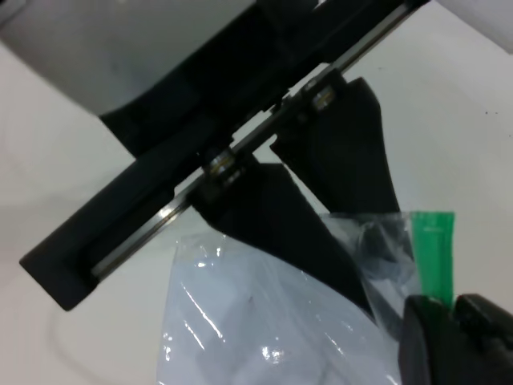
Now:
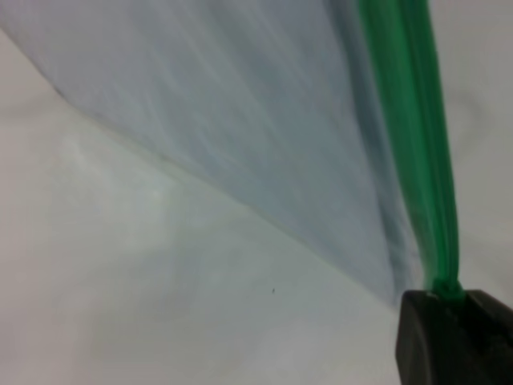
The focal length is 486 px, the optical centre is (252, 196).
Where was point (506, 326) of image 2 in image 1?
on the gripper
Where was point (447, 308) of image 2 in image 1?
on the gripper
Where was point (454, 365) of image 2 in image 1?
on the gripper
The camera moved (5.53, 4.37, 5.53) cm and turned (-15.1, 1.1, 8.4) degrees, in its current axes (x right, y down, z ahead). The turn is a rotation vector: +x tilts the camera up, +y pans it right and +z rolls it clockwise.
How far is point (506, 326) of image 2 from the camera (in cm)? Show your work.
Match in image 1: it moves with the camera, so can't triangulate
Depth by eye: about 10.6 cm
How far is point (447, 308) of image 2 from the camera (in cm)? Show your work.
Match in image 1: it moves with the camera, so can't triangulate
Depth by eye: about 11.5 cm
